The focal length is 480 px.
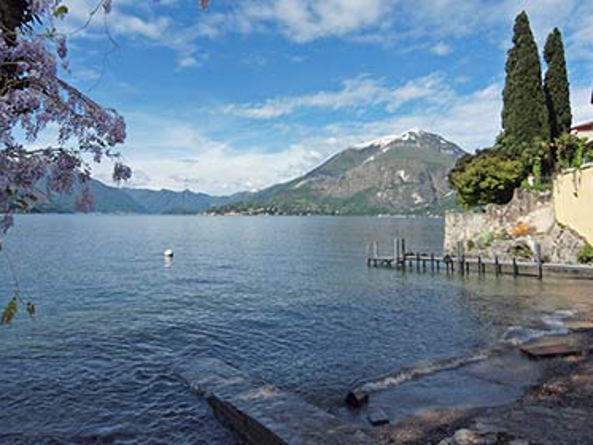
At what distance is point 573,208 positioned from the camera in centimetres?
3507

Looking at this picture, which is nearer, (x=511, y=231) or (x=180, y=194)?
(x=180, y=194)

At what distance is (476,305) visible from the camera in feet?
81.2

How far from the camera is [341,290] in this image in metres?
31.7

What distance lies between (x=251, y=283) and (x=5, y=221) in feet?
104

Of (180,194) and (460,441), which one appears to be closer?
(180,194)

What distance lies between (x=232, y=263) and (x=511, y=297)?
30.5 metres

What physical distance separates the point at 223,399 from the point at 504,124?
1611 inches

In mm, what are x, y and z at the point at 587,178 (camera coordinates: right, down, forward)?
(19293, -2902, 32868)

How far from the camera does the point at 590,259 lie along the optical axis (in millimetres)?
33356

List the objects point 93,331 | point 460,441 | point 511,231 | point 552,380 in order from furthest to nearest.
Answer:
point 511,231
point 93,331
point 552,380
point 460,441

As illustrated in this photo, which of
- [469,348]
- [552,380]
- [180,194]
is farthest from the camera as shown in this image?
[469,348]

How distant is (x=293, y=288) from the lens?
108ft

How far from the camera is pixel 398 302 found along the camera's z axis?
26641mm

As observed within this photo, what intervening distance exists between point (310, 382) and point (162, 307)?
14417 mm

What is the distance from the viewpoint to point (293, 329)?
69.1 feet

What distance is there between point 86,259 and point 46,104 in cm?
5047

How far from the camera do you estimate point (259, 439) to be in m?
10.2

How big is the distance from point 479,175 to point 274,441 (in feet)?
127

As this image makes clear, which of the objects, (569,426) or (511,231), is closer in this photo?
(569,426)

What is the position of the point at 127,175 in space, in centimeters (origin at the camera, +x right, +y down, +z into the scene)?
(-166, -46, 470)

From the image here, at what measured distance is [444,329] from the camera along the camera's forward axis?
2011cm

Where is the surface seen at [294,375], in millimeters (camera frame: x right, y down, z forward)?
(-64, 4706, 14813)
